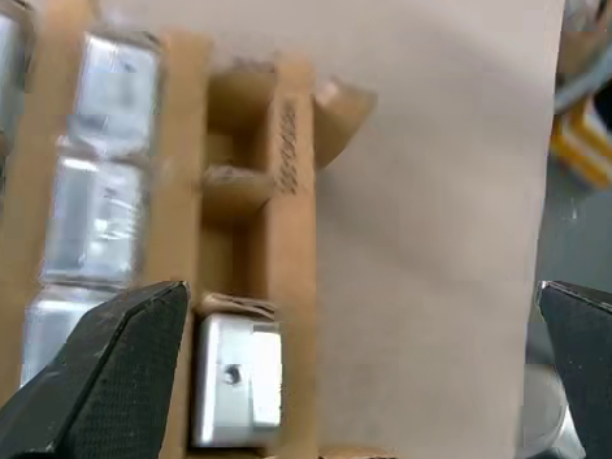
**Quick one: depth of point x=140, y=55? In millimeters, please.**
Maybe 184 millimeters.

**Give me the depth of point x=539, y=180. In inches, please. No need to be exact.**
The camera is 12 inches from point x=539, y=180.

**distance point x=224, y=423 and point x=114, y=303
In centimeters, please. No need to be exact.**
The distance is about 8 centimeters.

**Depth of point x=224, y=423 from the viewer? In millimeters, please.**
It's roughly 147 millimeters from the lens.

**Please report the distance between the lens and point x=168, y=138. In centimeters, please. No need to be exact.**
18 centimeters from the camera.

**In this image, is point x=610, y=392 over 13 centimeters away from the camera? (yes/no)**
No

